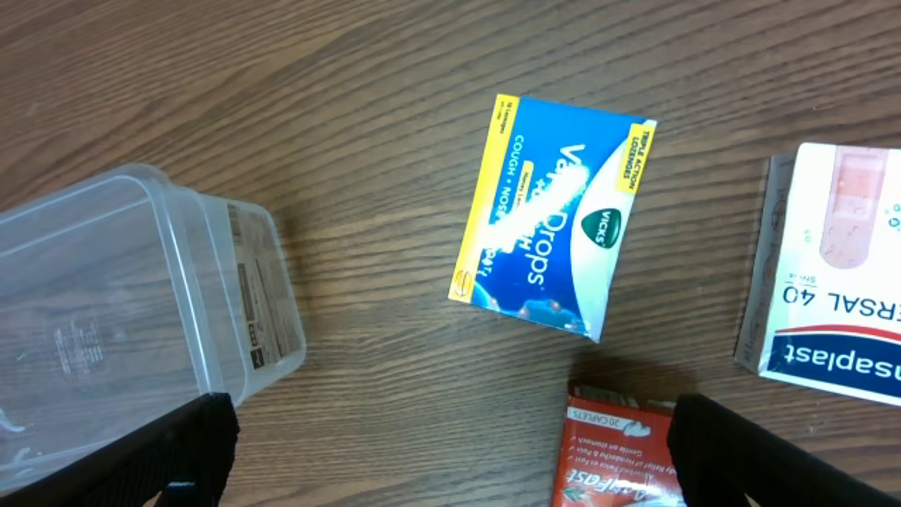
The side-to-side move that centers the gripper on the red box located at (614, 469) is 0.08 m to the right.
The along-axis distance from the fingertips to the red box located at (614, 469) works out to 0.09 m.
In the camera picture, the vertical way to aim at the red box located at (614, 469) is down.
